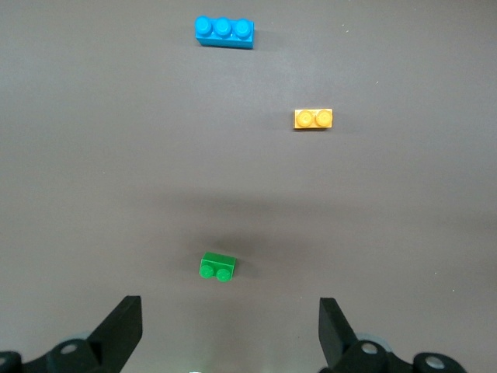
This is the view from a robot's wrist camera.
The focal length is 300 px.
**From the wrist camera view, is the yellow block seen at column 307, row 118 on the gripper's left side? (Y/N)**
N

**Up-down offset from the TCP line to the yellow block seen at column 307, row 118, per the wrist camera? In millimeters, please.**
Up: 150 millimeters

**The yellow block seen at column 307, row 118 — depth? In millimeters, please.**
Approximately 496 millimeters

